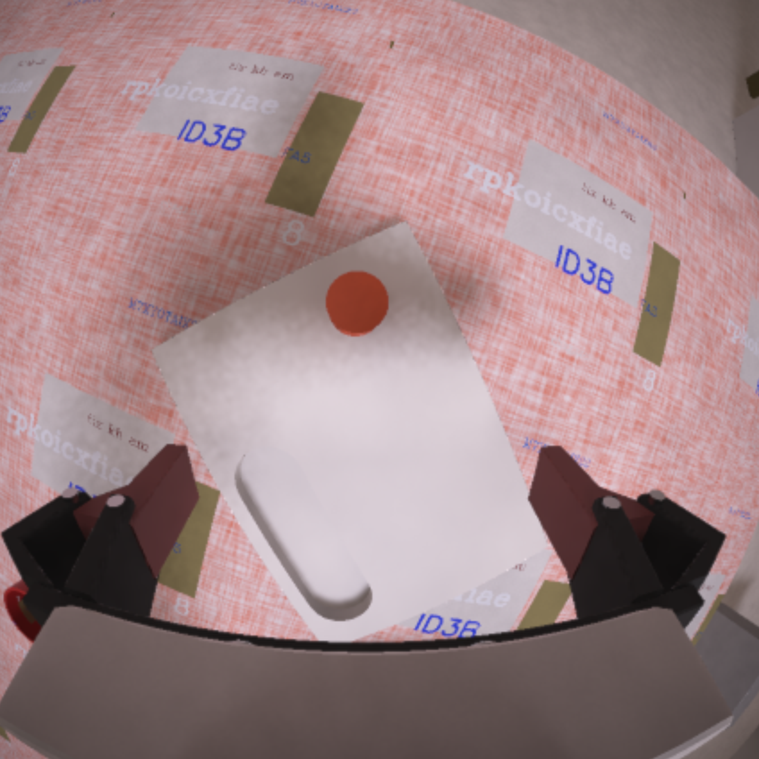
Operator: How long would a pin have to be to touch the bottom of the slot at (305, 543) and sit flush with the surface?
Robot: 0.5 inches
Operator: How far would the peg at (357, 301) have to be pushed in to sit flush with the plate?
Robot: 1.2 inches
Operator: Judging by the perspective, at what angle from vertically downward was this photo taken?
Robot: 6 deg
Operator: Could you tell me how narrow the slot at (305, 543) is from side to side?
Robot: 1.4 inches
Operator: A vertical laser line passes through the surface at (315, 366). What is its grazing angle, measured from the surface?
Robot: 90 deg
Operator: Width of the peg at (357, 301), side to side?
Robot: 1.0 inches
